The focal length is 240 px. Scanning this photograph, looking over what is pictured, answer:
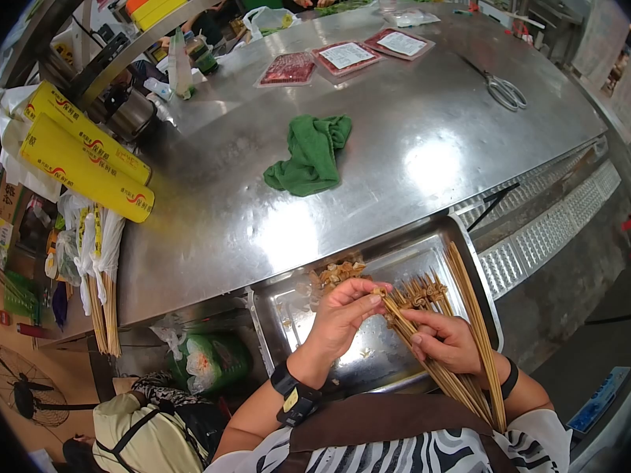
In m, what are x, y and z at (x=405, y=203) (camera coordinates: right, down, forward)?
(0.133, -0.049, 0.338)

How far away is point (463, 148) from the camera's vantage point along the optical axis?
338mm

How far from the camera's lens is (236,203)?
1.341 ft

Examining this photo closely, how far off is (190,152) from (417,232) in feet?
1.72

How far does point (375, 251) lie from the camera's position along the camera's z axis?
42.0 centimetres

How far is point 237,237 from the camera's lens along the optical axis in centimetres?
38.7

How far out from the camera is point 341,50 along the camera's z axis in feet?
1.56

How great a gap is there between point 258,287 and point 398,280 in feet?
0.81

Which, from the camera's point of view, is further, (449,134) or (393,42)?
(393,42)

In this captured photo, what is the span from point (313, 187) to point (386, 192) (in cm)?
11.2

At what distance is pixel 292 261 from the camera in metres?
0.35

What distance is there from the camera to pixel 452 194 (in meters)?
0.32

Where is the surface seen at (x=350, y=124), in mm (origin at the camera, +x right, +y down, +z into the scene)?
(61, -198, 395)

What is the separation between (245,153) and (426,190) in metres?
0.34

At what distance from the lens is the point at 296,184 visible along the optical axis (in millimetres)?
375

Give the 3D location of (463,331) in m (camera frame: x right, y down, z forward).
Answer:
(0.172, 0.114, 0.231)

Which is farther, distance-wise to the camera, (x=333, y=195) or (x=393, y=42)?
(x=393, y=42)

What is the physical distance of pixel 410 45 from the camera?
44.4 centimetres

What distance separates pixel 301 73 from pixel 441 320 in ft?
1.88

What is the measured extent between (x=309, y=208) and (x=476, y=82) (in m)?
0.49
